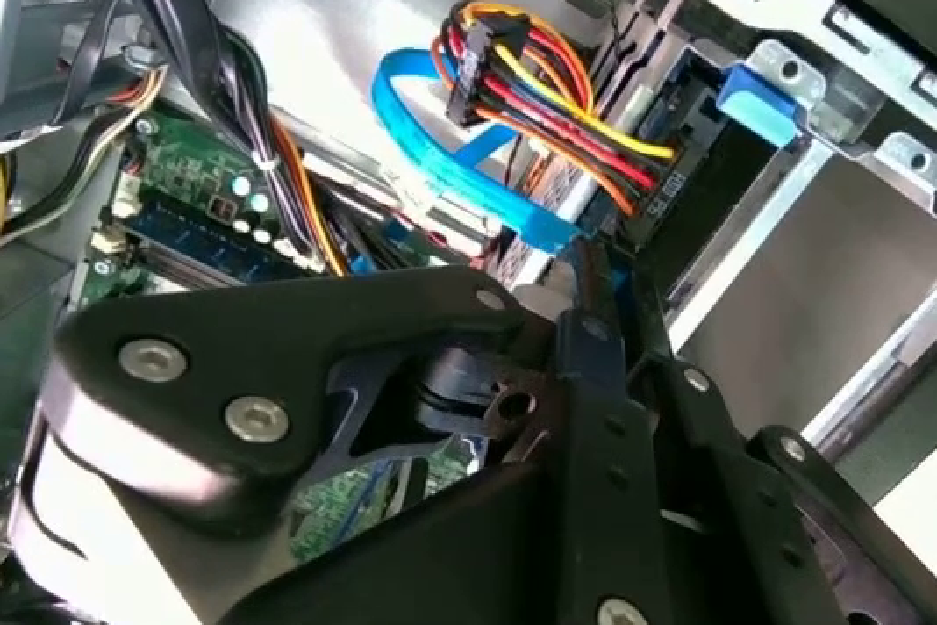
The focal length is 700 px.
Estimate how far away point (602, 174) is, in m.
0.152
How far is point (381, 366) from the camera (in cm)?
9.8
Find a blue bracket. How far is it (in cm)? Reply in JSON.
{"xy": [751, 102], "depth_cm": 13.9}
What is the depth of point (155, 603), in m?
0.068
